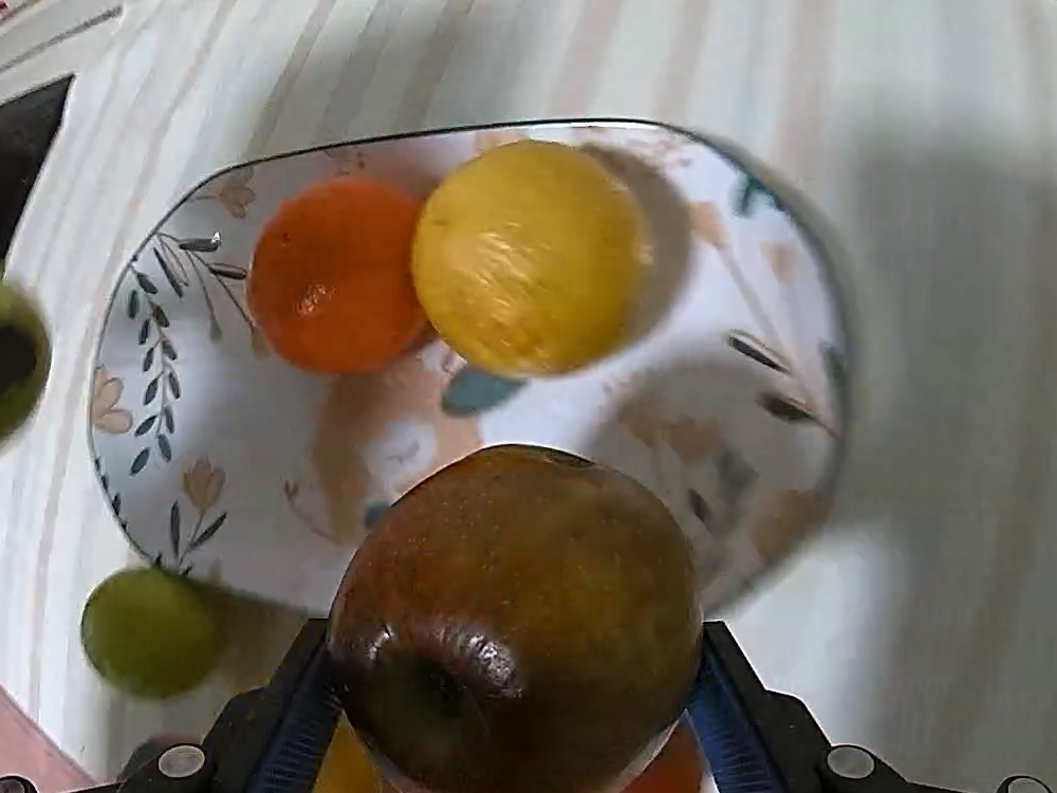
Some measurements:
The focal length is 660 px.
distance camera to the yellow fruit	14.2 cm.
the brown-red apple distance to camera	8.4 cm.
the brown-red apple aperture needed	5.5 cm.
